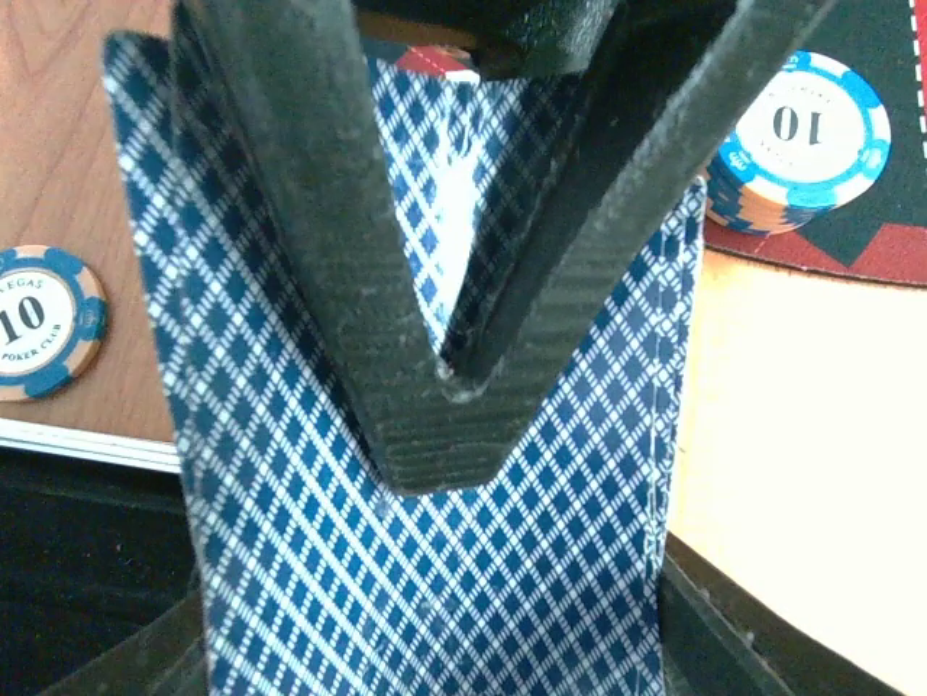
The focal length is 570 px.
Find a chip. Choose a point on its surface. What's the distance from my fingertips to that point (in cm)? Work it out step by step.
Where the fingertips would meet: pixel (466, 557), depth ≈ 9.5 cm
Chip: pixel (52, 303), depth ≈ 13.9 cm
Forward = object depth - fingertip depth = 13.9 - 9.5 = 4.4 cm
Right of the fingertips ≈ -10.2 cm
Down from the fingertips ≈ -4.6 cm
Distance = √(forward² + right² + down²) = √(4.4² + (-10.2)² + (-4.6)²) = 12.0 cm
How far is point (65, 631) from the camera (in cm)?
11.7
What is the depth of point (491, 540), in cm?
6.9
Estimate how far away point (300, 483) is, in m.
0.06
